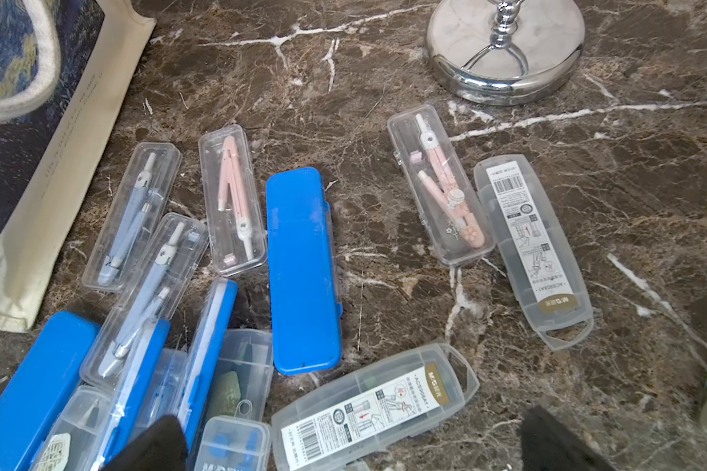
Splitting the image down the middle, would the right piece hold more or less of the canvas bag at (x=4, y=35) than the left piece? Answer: Less
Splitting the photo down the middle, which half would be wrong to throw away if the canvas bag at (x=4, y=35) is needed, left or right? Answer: Left
